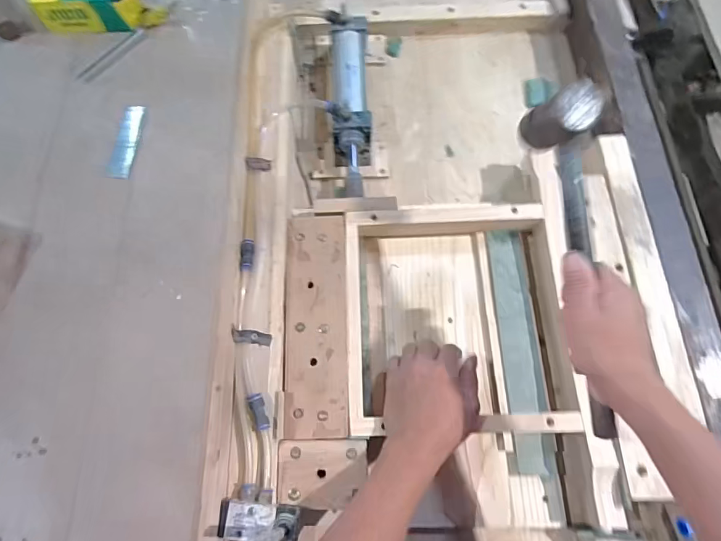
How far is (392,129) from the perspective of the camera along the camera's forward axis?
72.0 centimetres

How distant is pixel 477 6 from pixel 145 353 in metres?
0.764

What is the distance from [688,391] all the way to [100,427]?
2.102 ft

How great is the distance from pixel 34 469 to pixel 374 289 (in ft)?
1.392

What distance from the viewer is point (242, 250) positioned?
0.549 meters

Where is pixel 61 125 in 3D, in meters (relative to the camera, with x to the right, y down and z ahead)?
(-0.379, -0.184, 0.528)

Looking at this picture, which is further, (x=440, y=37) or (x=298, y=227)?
(x=440, y=37)

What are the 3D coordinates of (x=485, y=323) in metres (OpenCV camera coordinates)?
(0.169, 0.072, 0.602)

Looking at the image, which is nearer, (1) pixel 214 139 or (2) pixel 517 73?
(1) pixel 214 139

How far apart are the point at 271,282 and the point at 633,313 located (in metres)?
0.387

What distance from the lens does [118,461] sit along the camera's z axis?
413 millimetres

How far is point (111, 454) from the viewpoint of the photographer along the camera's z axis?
41.3cm

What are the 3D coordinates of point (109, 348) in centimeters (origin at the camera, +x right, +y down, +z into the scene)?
(-25.8, 8.0, 43.4)

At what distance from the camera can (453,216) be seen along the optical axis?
602mm

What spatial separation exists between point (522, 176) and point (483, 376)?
320 millimetres

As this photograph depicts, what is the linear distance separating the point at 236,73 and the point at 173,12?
14.2 centimetres

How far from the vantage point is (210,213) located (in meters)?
0.492

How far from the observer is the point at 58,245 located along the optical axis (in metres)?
0.483

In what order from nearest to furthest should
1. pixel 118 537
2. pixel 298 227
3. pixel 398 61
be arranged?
pixel 118 537
pixel 298 227
pixel 398 61

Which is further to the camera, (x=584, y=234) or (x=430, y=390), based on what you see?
(x=430, y=390)

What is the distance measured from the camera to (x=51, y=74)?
1.770 ft

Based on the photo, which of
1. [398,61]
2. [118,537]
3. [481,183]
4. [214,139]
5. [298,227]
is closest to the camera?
[118,537]

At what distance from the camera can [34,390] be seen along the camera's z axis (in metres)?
0.427
